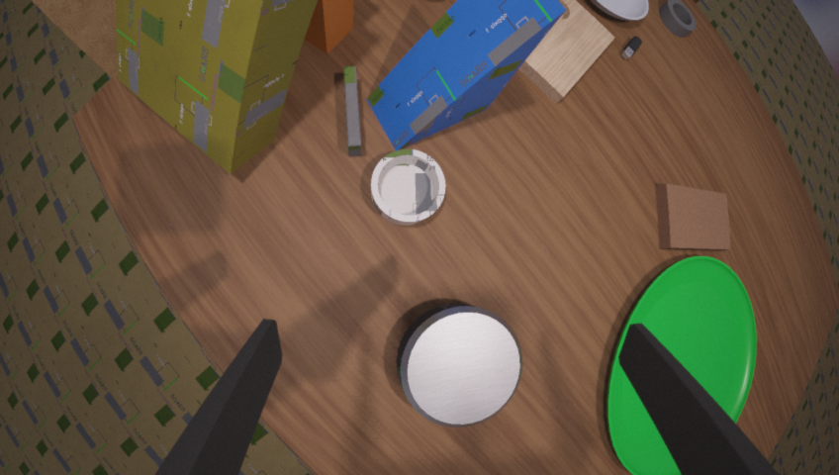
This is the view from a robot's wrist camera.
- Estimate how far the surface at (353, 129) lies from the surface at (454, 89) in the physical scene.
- 3 inches
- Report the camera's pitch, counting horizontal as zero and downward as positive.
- 79°
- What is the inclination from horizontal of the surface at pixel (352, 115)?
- 0°
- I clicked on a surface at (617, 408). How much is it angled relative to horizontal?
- 17°
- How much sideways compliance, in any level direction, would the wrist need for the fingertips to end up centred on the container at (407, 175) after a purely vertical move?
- 3 inches
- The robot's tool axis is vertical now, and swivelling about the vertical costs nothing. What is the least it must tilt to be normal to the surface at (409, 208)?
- 0°
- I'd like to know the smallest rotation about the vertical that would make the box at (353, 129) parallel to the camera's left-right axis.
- 84°
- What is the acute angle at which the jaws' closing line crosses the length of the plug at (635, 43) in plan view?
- 50°
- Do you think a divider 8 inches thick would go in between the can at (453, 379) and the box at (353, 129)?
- no
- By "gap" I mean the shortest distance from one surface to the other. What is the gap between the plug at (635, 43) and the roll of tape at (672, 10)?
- 3 inches
